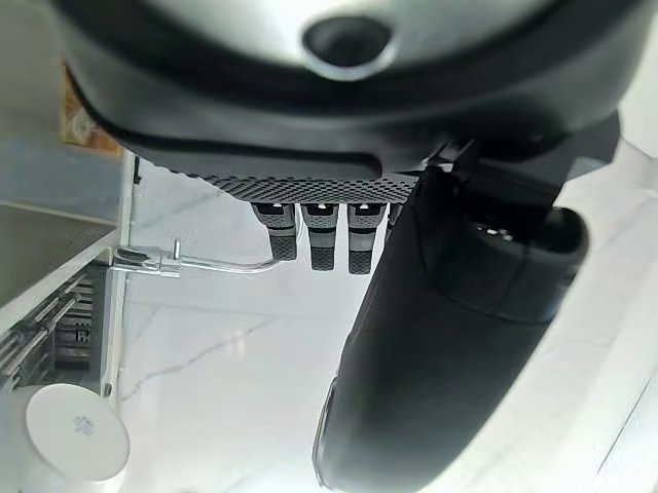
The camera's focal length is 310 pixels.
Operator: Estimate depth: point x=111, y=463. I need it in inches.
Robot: ~15.1 inches.
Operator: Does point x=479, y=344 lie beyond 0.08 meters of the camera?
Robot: No.
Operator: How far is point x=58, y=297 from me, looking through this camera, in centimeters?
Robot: ~41.7 centimeters.
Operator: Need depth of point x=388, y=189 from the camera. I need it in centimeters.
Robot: ~10.1 centimeters.
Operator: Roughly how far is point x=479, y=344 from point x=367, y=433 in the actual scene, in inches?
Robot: ~1.3 inches.
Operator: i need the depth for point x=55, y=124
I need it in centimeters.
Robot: ~40.6 centimeters.
